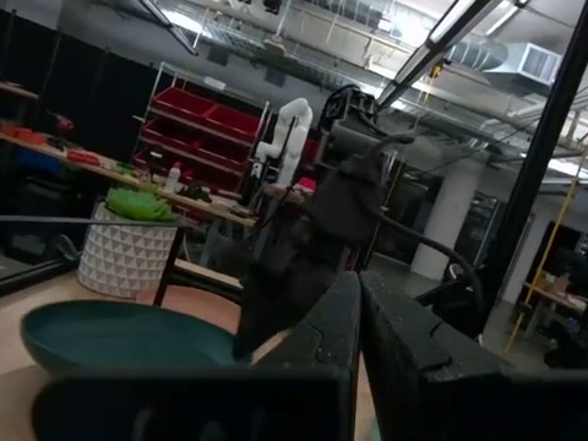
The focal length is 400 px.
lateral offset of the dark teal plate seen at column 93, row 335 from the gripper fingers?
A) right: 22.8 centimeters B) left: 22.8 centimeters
B
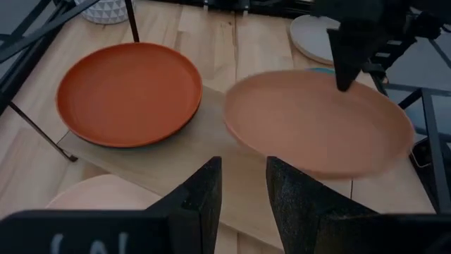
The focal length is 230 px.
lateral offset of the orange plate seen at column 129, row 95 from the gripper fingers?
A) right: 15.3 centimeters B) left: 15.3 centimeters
B
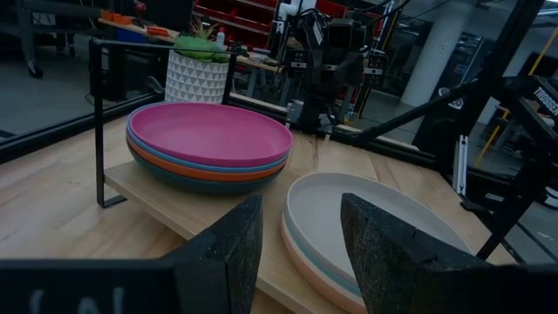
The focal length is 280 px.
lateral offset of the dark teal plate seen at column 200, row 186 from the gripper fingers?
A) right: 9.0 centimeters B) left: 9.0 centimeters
B
